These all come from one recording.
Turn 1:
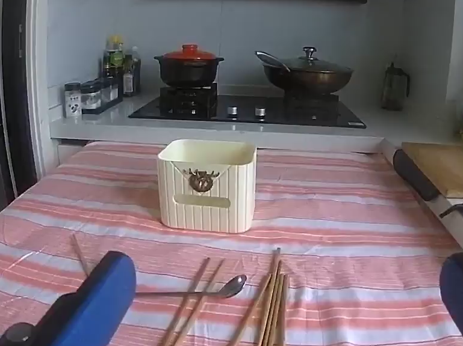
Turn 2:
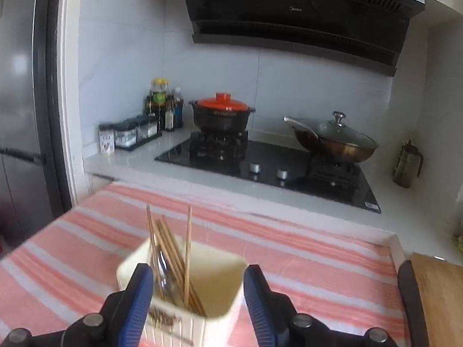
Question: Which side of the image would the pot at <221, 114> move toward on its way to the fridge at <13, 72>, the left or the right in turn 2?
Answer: left

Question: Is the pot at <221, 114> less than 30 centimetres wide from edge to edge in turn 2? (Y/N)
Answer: Y

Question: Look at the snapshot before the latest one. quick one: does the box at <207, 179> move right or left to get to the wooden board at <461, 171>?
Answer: right

